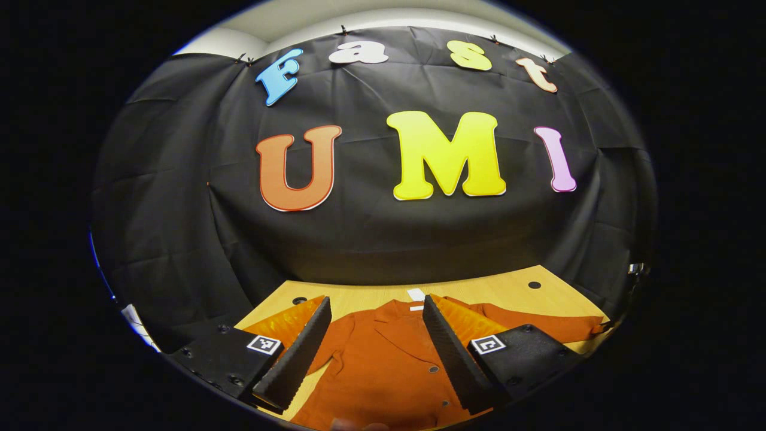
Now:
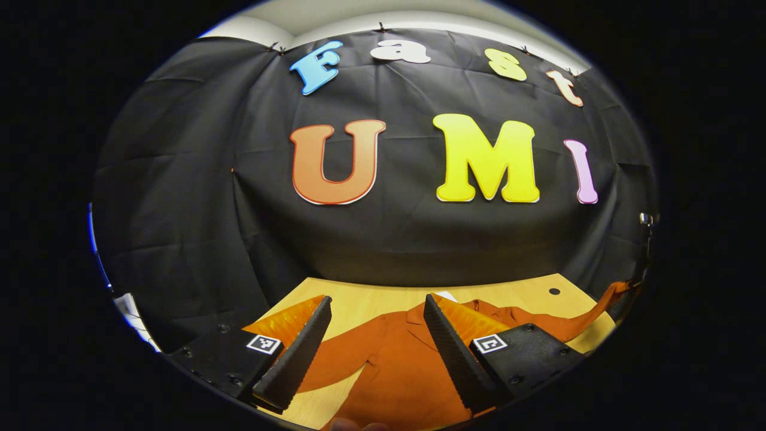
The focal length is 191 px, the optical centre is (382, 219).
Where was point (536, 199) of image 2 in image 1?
[502, 191]
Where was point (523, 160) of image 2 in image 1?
[485, 152]
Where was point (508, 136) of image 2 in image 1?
[467, 128]
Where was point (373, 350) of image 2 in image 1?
[339, 347]
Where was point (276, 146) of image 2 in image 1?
[245, 158]
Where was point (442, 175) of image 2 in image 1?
[398, 174]
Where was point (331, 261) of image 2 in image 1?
[304, 264]
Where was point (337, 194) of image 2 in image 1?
[300, 201]
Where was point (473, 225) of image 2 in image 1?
[435, 222]
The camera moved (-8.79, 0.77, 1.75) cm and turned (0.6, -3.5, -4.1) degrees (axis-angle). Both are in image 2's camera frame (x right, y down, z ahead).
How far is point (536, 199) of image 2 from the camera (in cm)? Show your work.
Match in image 1: (502, 191)
Lens distortion: too large to triangulate
Depth by eye ≈ 51.1 cm
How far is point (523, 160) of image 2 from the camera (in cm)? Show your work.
Match in image 1: (485, 152)
Lens distortion: too large to triangulate
Depth by eye ≈ 49.4 cm
